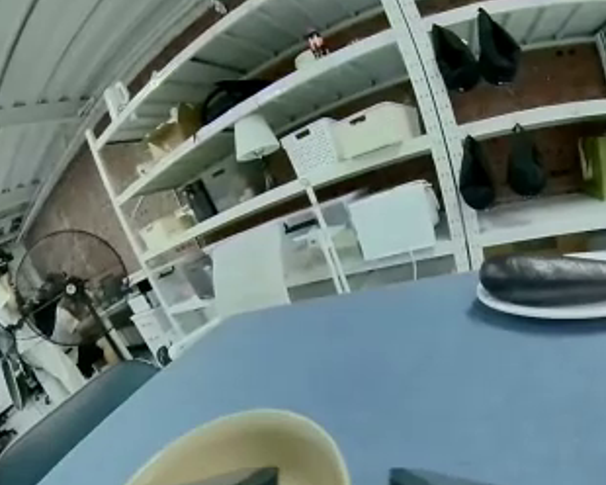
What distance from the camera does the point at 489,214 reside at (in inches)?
49.76

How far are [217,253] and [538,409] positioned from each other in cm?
131.9

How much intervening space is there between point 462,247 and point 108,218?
10.817ft

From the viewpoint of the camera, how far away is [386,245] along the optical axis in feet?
3.710

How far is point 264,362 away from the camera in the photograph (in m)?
0.288

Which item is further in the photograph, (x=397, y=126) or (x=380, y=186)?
(x=380, y=186)

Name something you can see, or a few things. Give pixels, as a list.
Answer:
- bowl (276,446)

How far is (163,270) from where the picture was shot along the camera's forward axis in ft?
6.350

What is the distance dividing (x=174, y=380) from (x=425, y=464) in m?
0.314

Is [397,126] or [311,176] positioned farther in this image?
[311,176]

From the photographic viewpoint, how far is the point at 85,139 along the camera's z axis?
2.807 m

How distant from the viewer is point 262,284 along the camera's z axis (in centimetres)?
112.8

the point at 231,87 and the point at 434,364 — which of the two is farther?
the point at 231,87

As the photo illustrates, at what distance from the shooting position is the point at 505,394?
133 mm

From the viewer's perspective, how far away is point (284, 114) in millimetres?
1594

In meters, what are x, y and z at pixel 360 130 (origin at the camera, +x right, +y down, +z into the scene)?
(0.205, -0.422, 1.091)

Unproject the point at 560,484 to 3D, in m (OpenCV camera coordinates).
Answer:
(0.111, 0.096, 0.069)

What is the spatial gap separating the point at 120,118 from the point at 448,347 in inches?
81.69
